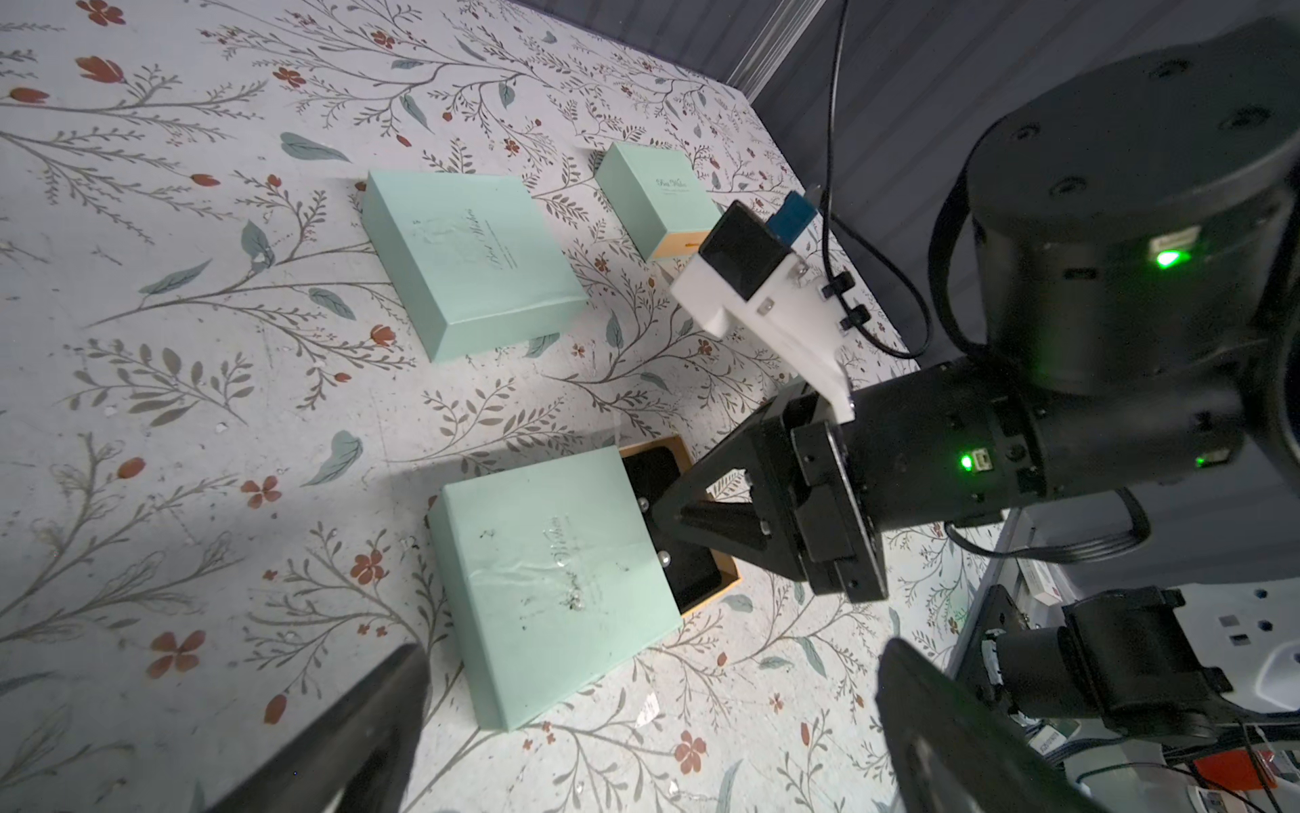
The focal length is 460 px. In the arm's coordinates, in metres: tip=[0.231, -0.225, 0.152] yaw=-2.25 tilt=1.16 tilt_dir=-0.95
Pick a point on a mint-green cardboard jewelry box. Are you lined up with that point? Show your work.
Mint-green cardboard jewelry box: pixel (562, 599)
Where the gripper would land, going straight down: (499, 701)
Gap right in the picture ≈ 0.020 m
Gap up in the picture ≈ 0.036 m
Picture right, in the arm's axes = (cos(yaw), sin(yaw)) = (cos(-2.25), sin(-2.25)) = (-0.628, -0.778)
Picture up, in the arm's axes = (-sin(yaw), cos(yaw)) = (0.778, -0.628)
Move = gap right × picture right + gap up × picture up = 0.020 × (-0.628, -0.778) + 0.036 × (0.778, -0.628) = (0.015, -0.038) m
New position = tip + move = (0.231, -0.225) + (0.015, -0.038) = (0.246, -0.263) m
Length of the move = √(0.015² + (-0.038)²) = 0.041 m
Lined up (within 0.02 m)? 0.041 ≥ 0.02, so no
